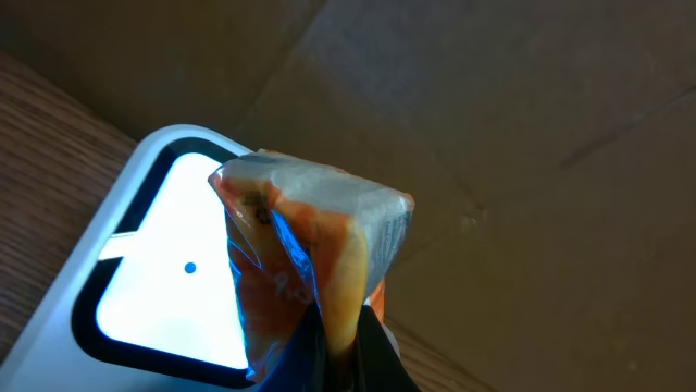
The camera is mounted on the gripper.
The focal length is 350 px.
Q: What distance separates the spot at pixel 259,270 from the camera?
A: Approximately 10 centimeters
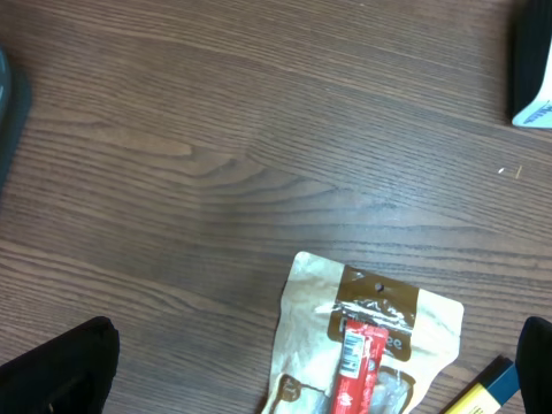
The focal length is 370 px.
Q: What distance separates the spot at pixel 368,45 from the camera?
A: Approximately 33 centimeters
